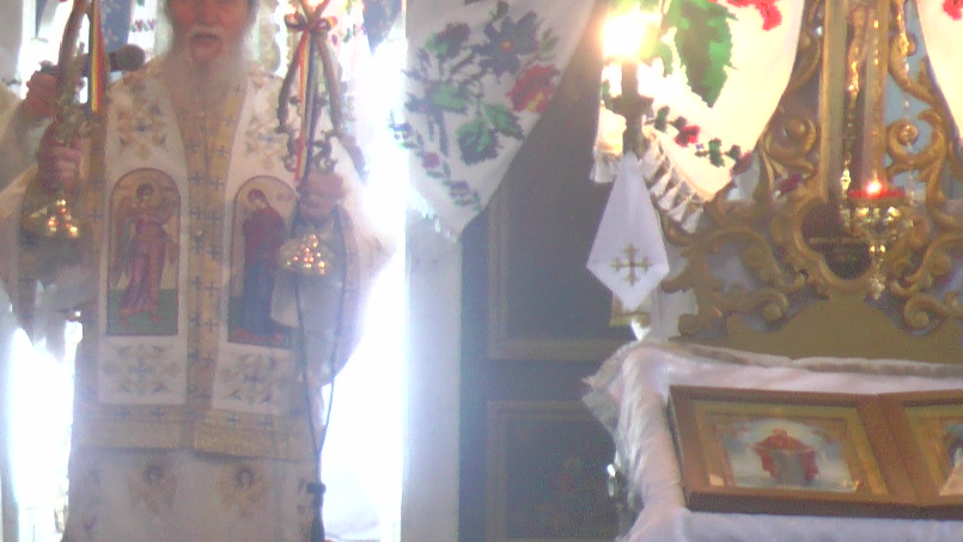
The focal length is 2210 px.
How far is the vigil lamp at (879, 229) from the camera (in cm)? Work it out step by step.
Opposite edges: (846, 190), (883, 293)
Physical span ≈ 18.8 cm
Span in pixels = √((883 - 846)² + (293 - 190)²) = 109 px
Depth = focal length × physical span / span in pixels = 2210 × 18.8 / 109 = 381.2 cm
